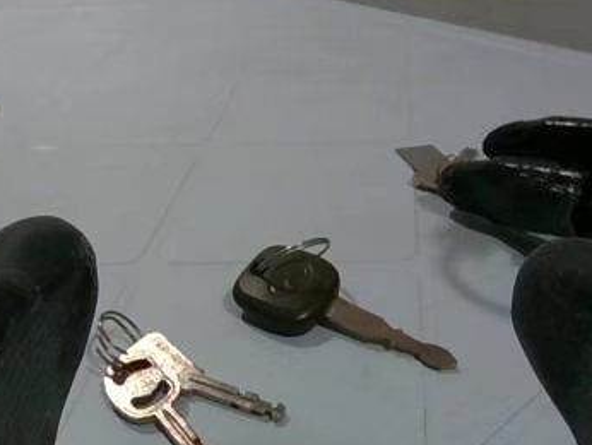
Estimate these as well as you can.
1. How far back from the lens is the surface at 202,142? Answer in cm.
Around 38.1 centimetres.
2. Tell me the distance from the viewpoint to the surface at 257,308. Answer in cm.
24.0 centimetres, roughly.
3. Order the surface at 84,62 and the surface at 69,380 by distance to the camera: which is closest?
Pretty sure it's the surface at 69,380.
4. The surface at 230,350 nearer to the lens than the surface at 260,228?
Yes.
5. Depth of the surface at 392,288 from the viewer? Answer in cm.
It's roughly 26.5 centimetres from the lens.
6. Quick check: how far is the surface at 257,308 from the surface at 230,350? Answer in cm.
Close to 1.7 centimetres.
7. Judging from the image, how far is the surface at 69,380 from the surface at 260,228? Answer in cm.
Around 20.9 centimetres.
